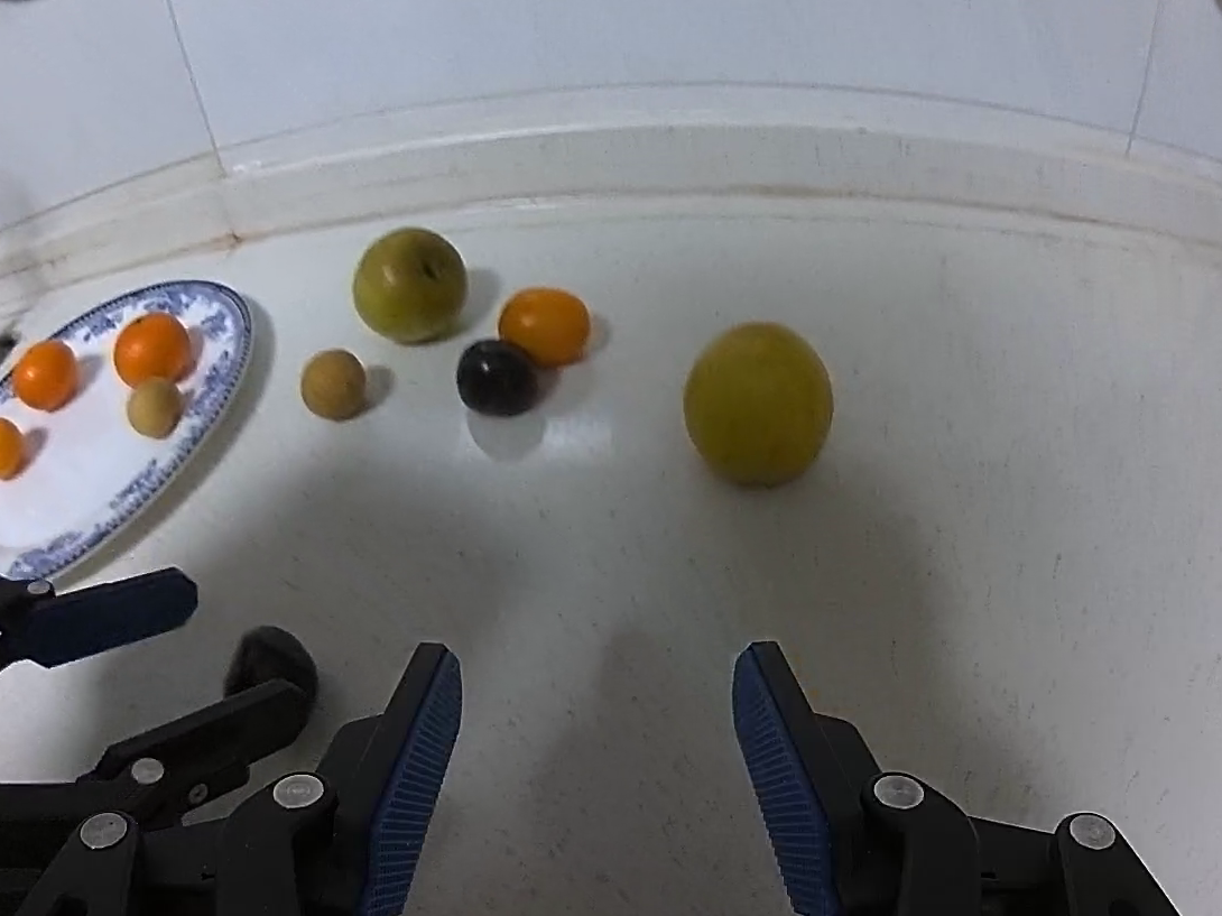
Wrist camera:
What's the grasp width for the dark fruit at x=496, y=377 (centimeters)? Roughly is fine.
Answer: 3 cm
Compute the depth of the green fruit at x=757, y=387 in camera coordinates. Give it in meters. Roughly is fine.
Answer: 0.20 m
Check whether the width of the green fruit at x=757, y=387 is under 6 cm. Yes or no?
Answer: yes
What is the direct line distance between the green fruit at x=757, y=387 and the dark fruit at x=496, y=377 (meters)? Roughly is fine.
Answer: 0.09 m
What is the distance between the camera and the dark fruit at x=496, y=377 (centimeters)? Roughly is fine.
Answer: 24 cm
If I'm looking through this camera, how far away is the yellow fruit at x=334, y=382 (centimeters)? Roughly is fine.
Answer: 25 cm
